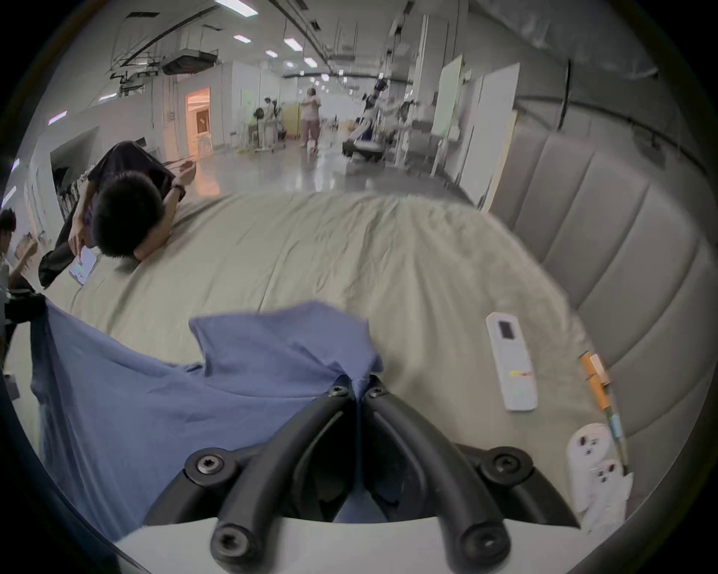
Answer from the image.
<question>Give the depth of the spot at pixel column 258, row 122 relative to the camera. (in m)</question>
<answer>3.990</answer>
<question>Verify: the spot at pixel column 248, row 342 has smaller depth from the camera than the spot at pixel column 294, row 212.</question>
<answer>yes</answer>
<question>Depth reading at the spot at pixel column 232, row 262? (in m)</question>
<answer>0.324</answer>
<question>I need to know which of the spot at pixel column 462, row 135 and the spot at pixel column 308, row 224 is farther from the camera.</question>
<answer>spot at pixel column 462, row 135</answer>
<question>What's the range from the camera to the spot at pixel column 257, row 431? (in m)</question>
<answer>0.137</answer>
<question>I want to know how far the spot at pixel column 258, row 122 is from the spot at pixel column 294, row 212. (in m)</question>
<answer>5.907</answer>
